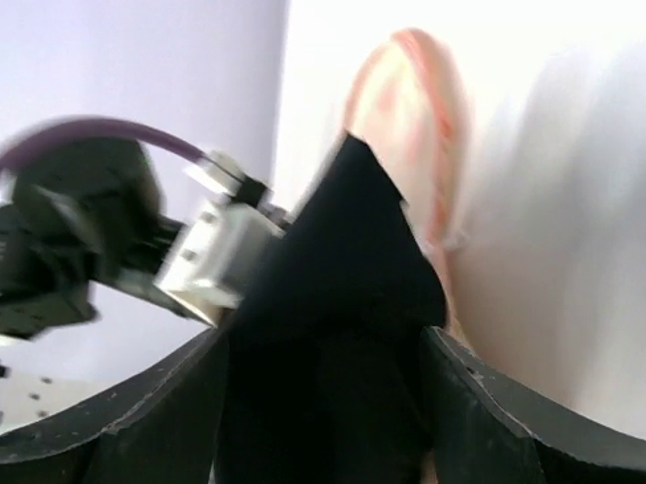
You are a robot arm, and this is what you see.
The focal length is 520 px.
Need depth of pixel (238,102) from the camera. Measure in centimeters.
Roughly 81.6 centimeters
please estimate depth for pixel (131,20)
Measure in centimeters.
Roughly 73.8 centimeters
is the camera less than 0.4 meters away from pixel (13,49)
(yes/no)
No
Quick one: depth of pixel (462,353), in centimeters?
Roughly 11.7 centimeters
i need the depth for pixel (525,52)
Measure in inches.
Roughly 9.5 inches
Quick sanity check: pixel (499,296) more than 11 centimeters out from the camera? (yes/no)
Yes
